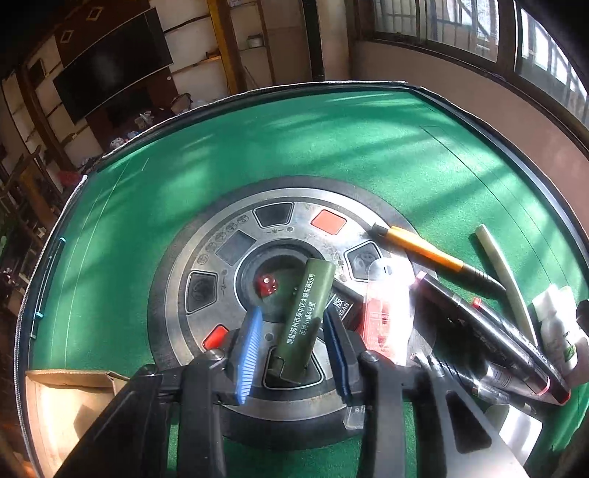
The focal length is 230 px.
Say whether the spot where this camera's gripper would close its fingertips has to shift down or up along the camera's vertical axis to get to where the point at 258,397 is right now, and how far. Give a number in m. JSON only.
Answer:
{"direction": "down", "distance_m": 0.051}

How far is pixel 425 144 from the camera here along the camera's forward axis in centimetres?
24.2

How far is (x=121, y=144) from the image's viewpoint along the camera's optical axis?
1.560 m

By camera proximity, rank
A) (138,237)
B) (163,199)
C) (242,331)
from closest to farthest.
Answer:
1. (242,331)
2. (138,237)
3. (163,199)

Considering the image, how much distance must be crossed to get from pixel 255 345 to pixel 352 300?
71 mm

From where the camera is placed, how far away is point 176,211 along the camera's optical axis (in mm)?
219

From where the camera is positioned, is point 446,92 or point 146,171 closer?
point 146,171

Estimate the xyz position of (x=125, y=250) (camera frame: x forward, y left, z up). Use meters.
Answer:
(0.200, 0.181, 0.004)

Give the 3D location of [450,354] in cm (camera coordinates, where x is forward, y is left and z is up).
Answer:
(11.0, -10.4, -6.6)

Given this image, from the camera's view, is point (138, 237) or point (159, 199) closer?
point (138, 237)

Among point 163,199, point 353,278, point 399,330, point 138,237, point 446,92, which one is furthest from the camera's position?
point 446,92

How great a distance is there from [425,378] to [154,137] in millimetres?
555

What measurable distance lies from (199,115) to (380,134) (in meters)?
0.363

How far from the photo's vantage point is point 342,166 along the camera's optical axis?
0.224 meters

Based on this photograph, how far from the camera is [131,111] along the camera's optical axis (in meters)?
1.474

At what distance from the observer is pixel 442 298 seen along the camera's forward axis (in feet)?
0.410

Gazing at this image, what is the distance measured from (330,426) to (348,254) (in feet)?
0.384

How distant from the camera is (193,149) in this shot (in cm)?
30.4

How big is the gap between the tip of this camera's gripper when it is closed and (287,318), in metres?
0.005

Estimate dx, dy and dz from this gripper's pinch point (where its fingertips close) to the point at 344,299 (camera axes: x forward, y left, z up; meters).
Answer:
(0.013, -0.035, 0.005)

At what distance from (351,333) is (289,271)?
76mm

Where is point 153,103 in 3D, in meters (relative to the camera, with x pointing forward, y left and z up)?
(1.520, 1.325, 1.451)

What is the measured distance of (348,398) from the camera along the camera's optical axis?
6.4 cm

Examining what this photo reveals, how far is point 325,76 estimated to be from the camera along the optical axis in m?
1.406

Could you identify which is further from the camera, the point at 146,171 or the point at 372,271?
the point at 146,171

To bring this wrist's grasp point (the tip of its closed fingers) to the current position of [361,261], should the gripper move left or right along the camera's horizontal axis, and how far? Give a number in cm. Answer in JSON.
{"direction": "right", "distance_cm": 5.1}

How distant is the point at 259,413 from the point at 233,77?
7.486 feet
